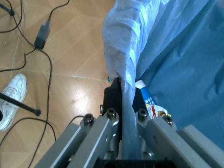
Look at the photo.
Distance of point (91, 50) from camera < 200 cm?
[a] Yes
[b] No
a
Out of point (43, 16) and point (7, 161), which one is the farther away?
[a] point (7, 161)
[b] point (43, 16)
b
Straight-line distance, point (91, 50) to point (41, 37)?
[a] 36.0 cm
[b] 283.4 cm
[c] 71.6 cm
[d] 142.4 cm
a
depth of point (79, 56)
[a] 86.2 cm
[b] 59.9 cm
a
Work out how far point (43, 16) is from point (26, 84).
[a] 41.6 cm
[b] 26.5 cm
a
